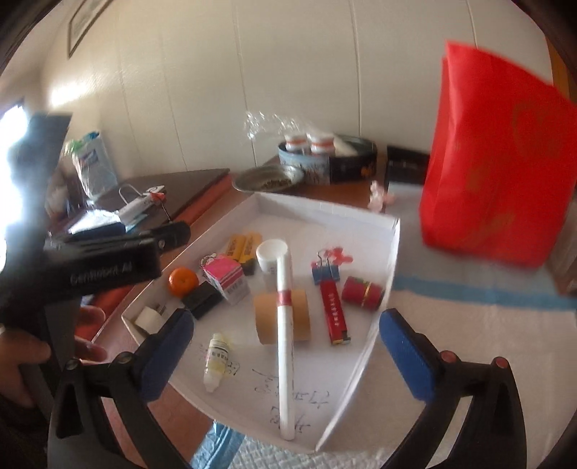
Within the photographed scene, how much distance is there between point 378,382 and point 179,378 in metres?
0.194

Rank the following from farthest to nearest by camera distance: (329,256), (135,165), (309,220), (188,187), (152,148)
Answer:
1. (135,165)
2. (152,148)
3. (188,187)
4. (309,220)
5. (329,256)

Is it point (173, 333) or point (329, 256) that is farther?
point (329, 256)

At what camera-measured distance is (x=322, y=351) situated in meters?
0.197

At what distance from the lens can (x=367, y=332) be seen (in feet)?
0.674

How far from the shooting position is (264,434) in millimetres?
133

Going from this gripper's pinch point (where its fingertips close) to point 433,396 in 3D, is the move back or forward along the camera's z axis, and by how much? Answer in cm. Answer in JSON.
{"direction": "back", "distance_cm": 8.0}

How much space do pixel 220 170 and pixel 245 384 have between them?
0.807m

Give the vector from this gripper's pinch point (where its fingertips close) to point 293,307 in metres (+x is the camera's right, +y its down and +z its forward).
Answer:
(0.005, 0.019, 0.059)

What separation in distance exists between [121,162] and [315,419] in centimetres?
161.5

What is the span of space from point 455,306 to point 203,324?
0.305 m

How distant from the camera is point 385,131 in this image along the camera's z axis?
1.892 feet

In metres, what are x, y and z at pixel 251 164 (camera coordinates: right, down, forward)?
(-0.137, -0.311, 0.827)

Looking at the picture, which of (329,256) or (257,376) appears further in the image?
(329,256)

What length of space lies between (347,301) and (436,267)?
0.502ft

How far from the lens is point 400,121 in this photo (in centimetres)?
53.6

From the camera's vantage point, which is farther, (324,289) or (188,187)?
(188,187)

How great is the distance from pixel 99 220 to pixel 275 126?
2.551ft

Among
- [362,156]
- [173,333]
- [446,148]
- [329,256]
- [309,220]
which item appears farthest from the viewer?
[362,156]

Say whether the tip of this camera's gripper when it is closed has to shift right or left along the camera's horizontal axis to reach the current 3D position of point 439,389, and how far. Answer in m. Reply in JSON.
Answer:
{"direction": "right", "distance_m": 0.051}

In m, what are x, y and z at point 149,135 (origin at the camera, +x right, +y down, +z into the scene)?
(-0.704, -0.559, 0.887)

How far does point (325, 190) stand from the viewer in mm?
454

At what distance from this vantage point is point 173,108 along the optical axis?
29.68 inches

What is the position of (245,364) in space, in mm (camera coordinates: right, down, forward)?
(-40, 119, 193)

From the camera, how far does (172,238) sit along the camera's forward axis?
0.133m

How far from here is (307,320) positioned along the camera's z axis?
18.4 centimetres

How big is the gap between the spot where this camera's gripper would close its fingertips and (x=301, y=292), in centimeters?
7.3
